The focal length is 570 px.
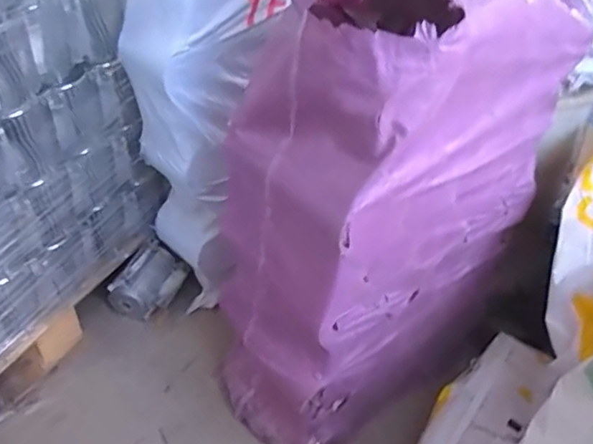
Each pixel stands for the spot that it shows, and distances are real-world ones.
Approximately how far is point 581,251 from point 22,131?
86.8 cm

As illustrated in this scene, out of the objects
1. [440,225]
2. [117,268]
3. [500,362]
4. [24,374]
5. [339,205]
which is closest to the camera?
[339,205]

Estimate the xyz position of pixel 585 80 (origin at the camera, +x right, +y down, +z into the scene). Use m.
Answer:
(0.582, -0.286, 1.119)

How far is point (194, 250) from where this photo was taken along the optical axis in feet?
3.830

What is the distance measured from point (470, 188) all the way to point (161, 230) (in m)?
0.656

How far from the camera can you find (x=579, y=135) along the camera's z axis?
1179 millimetres

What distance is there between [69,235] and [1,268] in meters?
0.138

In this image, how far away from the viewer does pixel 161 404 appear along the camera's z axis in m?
1.113

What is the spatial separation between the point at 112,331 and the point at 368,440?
1.840 ft

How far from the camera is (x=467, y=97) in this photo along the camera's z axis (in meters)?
0.657

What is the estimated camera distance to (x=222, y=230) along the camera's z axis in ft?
3.475

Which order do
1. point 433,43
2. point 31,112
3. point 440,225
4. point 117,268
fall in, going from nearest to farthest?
point 433,43, point 440,225, point 31,112, point 117,268

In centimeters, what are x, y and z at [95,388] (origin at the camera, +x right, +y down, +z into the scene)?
(-38.7, 31.8, 112.2)

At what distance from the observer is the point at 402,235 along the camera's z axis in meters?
0.754

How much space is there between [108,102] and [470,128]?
0.654m

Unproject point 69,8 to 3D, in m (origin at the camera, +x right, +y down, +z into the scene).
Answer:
(-0.373, -0.350, 0.900)

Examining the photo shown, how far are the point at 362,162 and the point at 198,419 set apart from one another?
69.5cm

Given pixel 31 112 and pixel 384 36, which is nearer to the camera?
pixel 384 36

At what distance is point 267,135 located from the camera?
75.8 cm

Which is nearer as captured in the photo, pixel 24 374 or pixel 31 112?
pixel 31 112

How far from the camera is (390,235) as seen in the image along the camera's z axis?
733 millimetres

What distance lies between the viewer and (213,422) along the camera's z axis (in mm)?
1114

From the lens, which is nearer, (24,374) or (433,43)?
(433,43)
